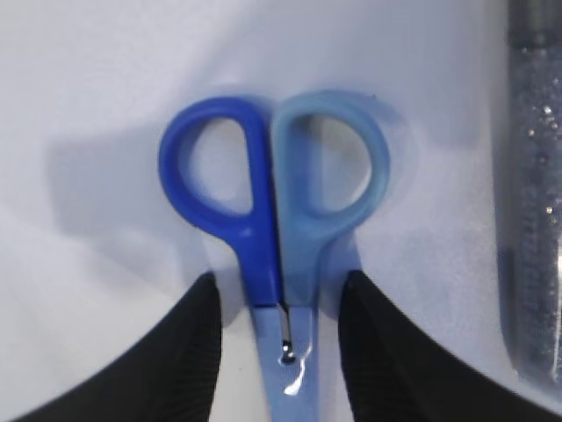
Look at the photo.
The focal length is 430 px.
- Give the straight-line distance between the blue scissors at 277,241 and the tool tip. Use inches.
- 0.8 inches.
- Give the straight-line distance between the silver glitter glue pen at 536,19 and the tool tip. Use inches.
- 3.4 inches.
